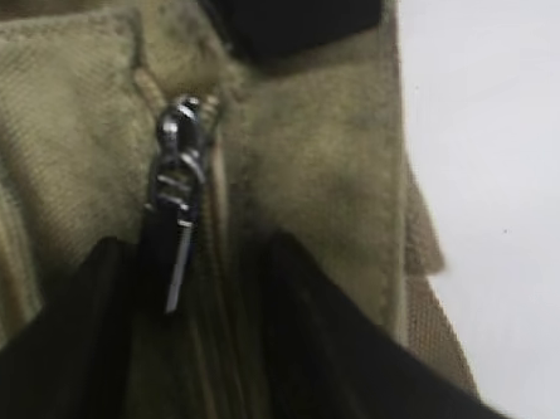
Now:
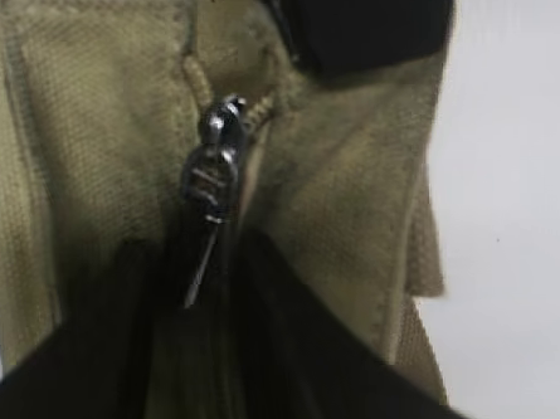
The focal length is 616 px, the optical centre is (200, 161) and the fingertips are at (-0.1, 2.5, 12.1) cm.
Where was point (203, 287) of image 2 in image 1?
[186, 291]
